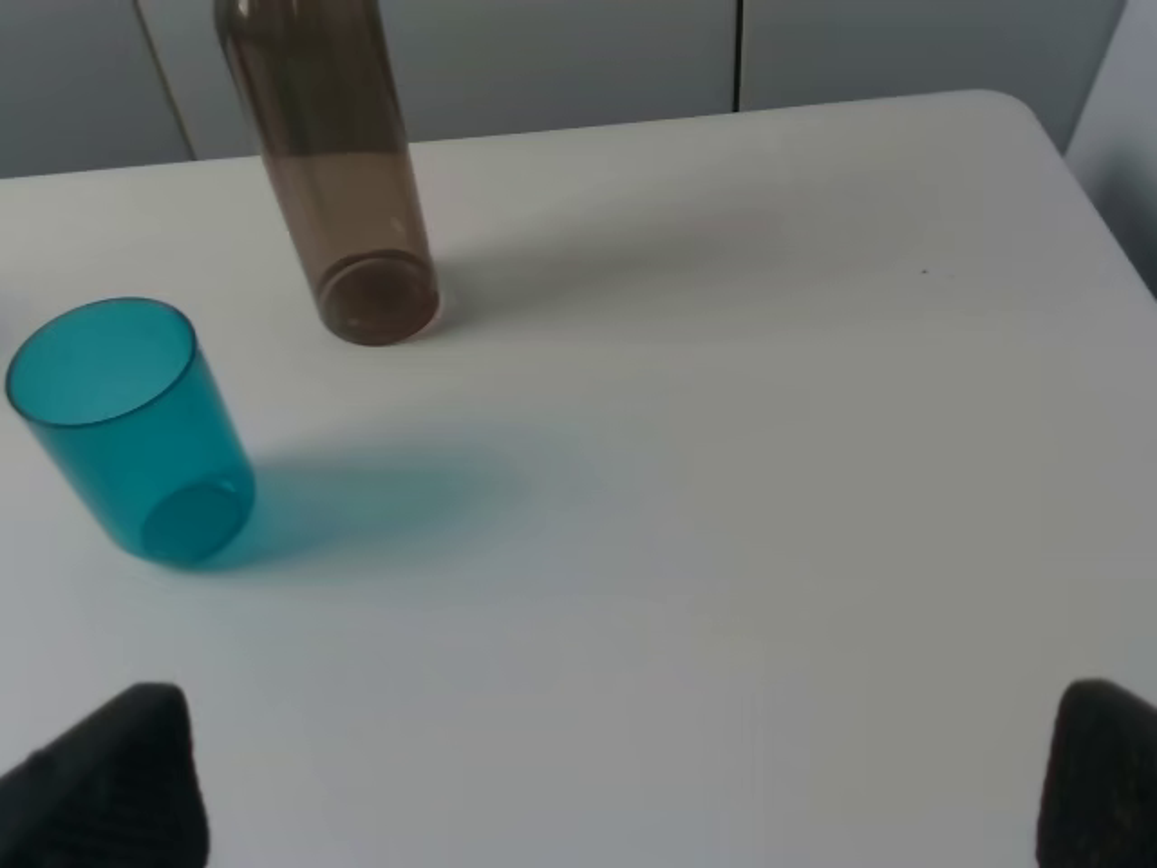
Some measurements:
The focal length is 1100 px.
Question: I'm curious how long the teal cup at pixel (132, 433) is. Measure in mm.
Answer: ~108 mm

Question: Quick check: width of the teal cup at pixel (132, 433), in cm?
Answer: ~6.3 cm

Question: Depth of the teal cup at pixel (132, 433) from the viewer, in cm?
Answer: ~39.5 cm

